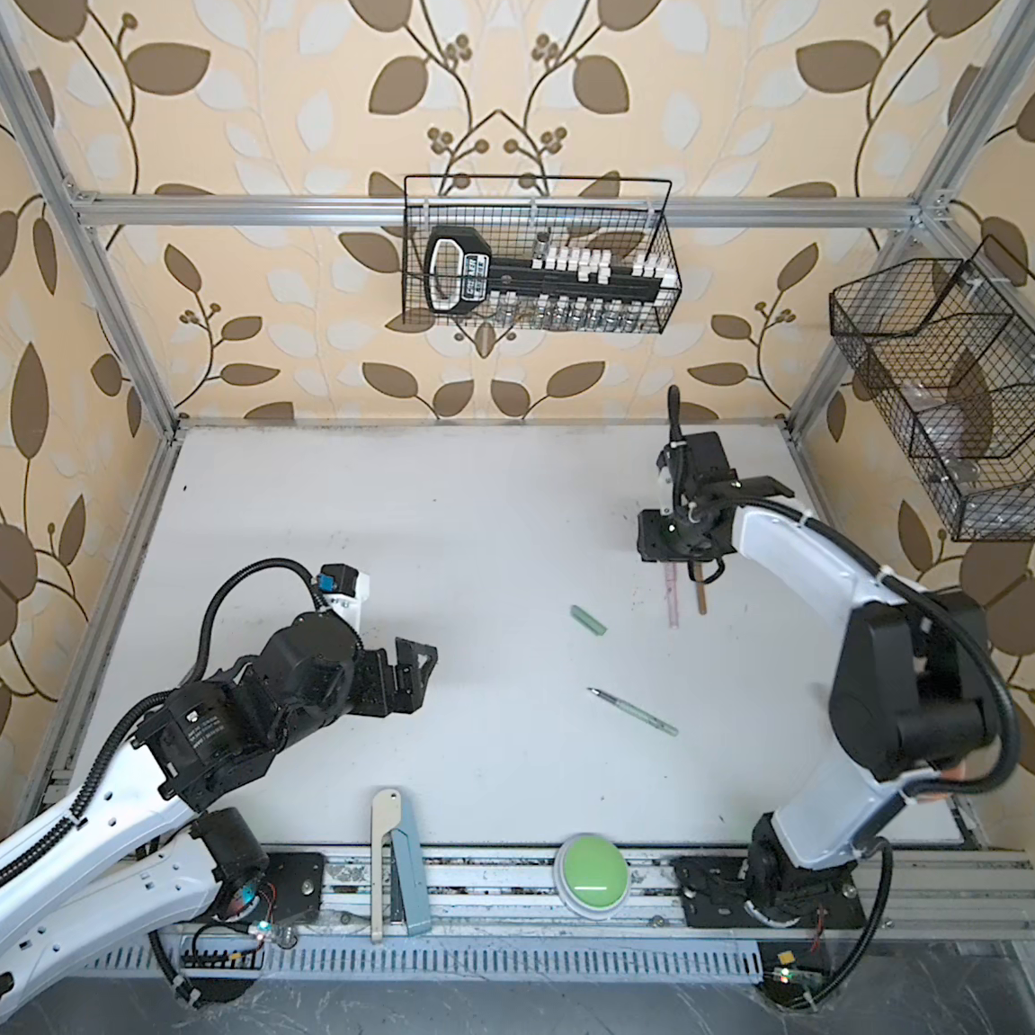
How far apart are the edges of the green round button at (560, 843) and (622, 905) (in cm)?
8.7
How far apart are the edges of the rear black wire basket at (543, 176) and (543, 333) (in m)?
0.228
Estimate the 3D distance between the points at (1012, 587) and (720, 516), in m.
0.442
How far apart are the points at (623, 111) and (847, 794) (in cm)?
80.1
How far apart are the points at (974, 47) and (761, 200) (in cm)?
26.3
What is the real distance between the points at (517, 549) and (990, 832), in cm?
68.5
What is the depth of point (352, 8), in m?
0.765
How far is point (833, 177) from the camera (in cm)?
90.9
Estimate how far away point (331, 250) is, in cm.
99.1
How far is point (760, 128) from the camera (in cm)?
86.1
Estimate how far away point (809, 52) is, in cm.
79.6
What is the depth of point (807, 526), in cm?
59.5
